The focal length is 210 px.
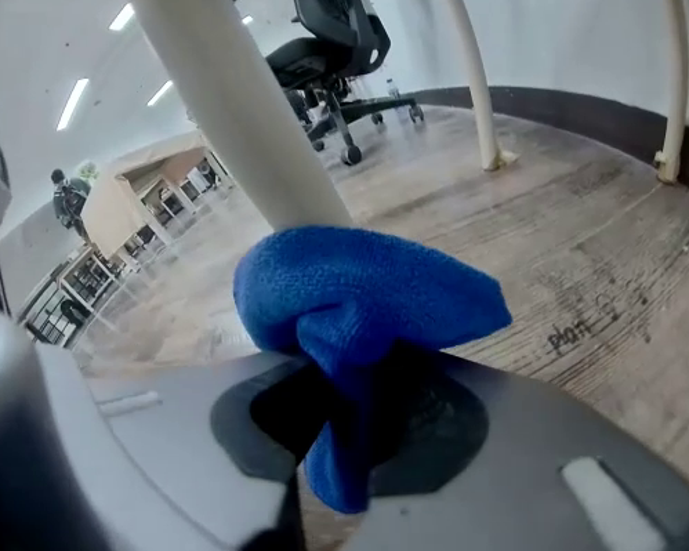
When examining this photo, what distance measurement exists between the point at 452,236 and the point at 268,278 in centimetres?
23.1

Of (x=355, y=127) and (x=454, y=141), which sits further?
(x=355, y=127)

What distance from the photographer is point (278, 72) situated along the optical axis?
488 mm

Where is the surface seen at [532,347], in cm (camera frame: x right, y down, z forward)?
(14.6, 6.3, 12.9)

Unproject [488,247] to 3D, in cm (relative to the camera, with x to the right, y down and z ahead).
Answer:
(16.1, -2.6, 20.3)

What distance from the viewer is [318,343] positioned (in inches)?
3.33

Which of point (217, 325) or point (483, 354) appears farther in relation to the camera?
point (217, 325)

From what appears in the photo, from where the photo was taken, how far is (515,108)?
33.9 cm

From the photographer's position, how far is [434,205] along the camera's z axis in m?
0.295

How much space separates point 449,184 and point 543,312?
259 mm

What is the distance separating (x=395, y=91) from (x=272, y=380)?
158.3cm

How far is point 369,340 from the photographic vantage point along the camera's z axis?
8.5 cm

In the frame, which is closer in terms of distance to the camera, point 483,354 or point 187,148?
point 483,354

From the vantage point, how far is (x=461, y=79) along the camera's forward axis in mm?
476

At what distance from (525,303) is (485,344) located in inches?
2.11

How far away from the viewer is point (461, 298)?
0.084 metres

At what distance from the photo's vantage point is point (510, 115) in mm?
374
